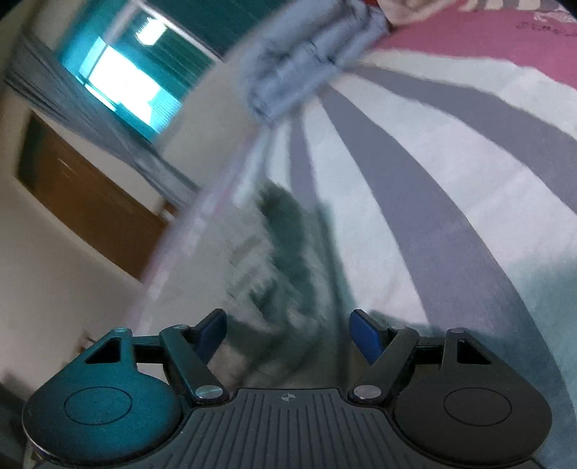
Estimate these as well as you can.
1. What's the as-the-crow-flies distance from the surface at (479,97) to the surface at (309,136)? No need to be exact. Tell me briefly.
Roughly 31 centimetres in a straight line.
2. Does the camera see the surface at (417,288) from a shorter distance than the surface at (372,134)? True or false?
True
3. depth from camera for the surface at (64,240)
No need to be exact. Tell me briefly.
Roughly 191 centimetres.
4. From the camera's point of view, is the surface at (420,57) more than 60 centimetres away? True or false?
False
